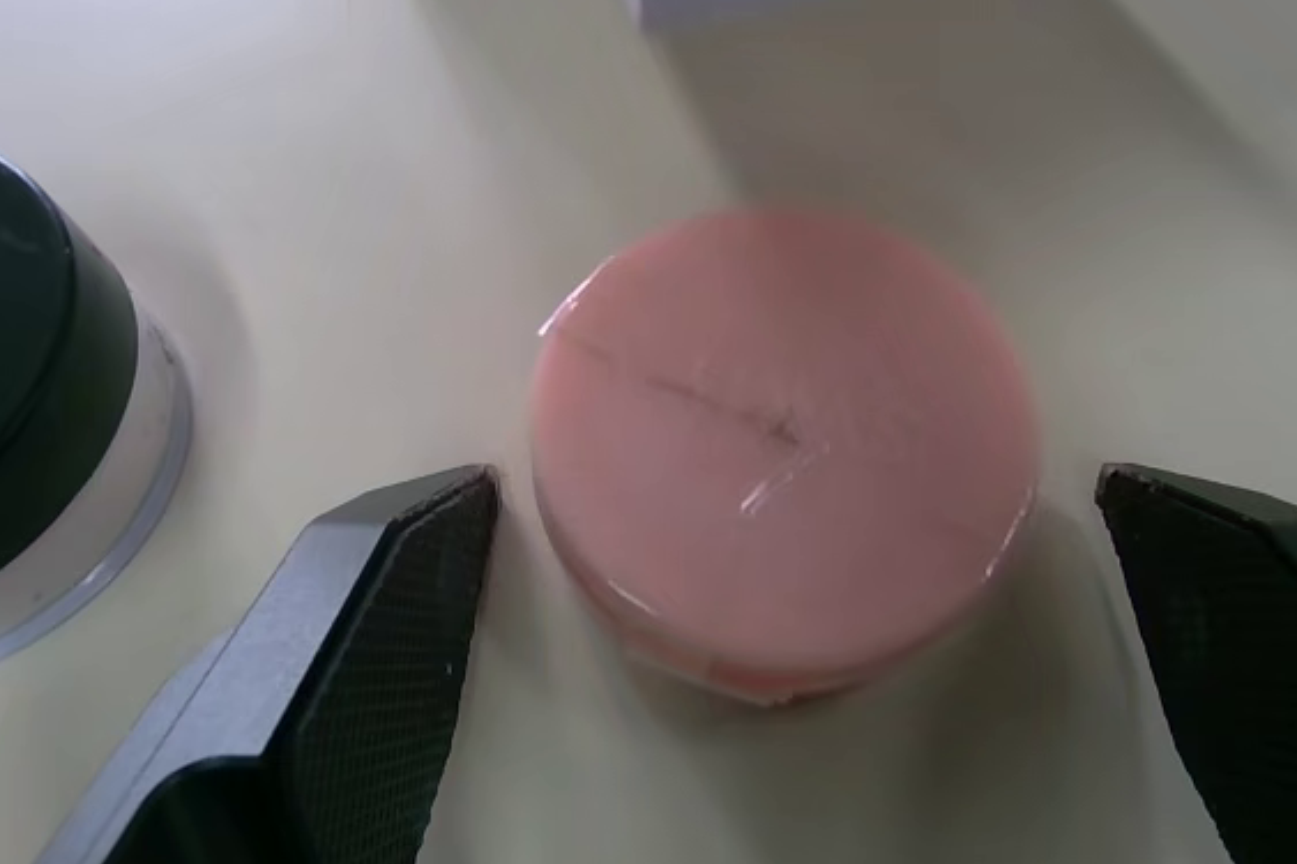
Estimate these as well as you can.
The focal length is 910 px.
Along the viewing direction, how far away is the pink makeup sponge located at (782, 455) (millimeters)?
85 millimeters
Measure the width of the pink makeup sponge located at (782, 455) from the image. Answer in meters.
0.047 meters
